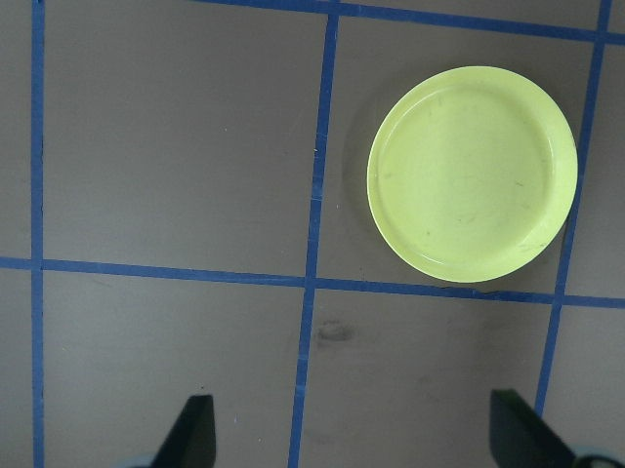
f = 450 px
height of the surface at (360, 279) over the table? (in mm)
Its height is 0 millimetres.

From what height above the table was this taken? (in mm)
The camera is at 400 millimetres.

